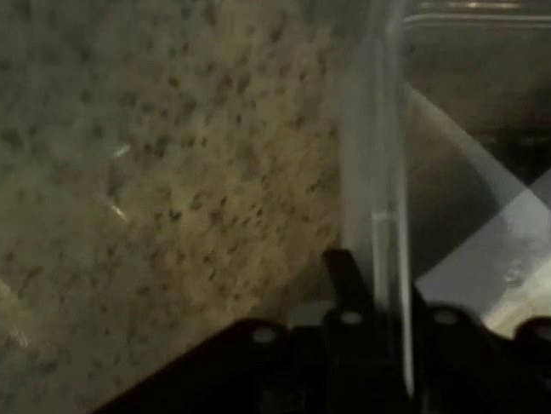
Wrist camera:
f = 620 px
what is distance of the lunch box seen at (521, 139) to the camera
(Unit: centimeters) 26.6 centimeters
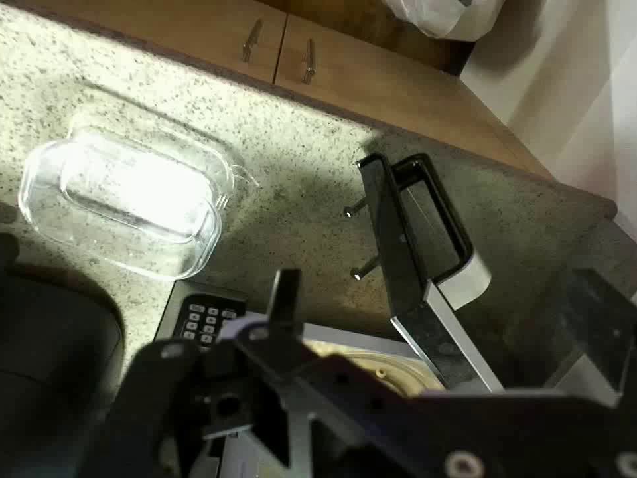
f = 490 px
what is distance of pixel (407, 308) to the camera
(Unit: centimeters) 33.5 centimeters
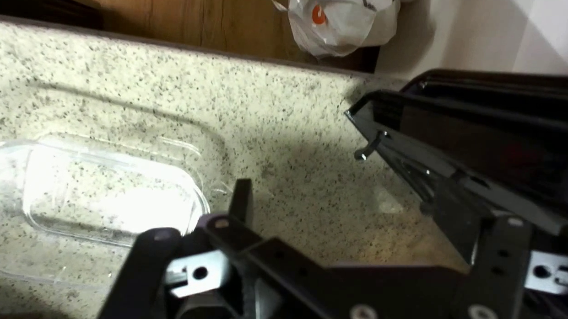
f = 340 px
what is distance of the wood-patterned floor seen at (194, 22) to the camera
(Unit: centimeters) 108.0 centimeters
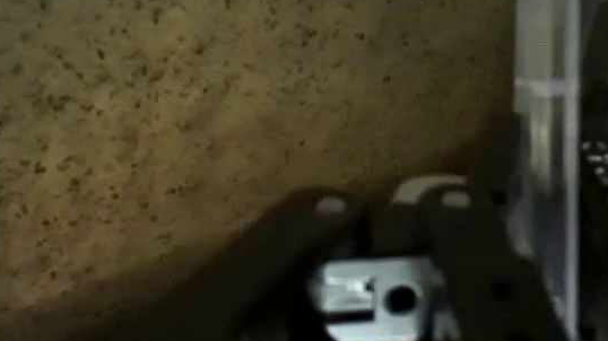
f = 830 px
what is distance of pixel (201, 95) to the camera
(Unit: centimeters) 29.3 centimeters
